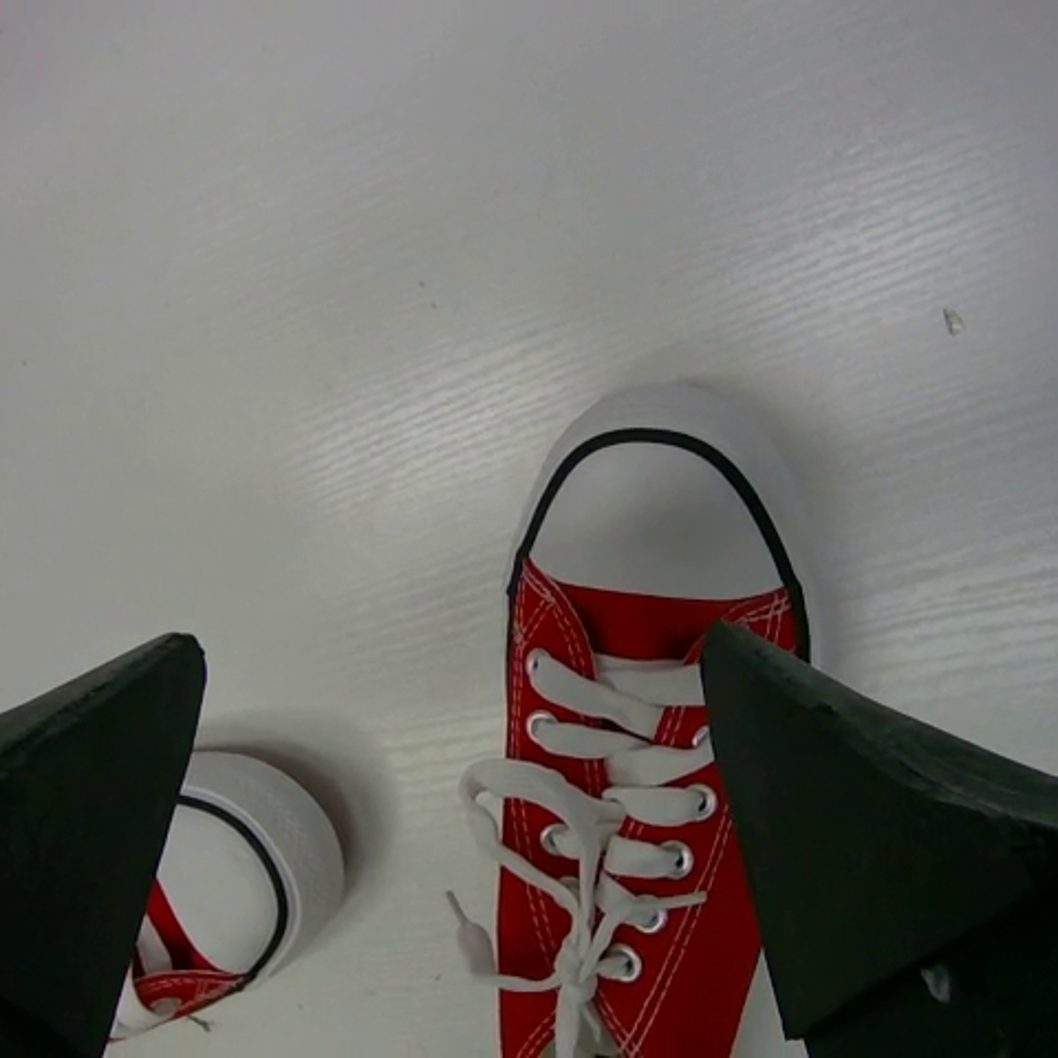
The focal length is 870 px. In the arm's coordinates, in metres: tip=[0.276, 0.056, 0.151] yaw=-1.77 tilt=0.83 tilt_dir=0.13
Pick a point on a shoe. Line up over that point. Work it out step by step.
Shoe: at (660, 527)
Where the gripper would land: (567, 577)
Offset right in the image ≈ 0.024 m
Offset up in the image ≈ 0.013 m
Image right, in the arm's axes = (cos(yaw), sin(yaw)) = (cos(-1.77), sin(-1.77)) = (-0.198, -0.980)
Image up, in the arm's axes = (-sin(yaw), cos(yaw)) = (0.980, -0.198)
Move = offset right × image right + offset up × image up = 0.024 × (-0.198, -0.980) + 0.013 × (0.980, -0.198) = (0.008, -0.026) m
Target = tip + move = (0.276, 0.056) + (0.008, -0.026) = (0.284, 0.030) m
Length of the move = √(0.008² + (-0.026)²) = 0.027 m
Lined up to begin with (within 0.02 m)? 0.027 ≥ 0.02, so no
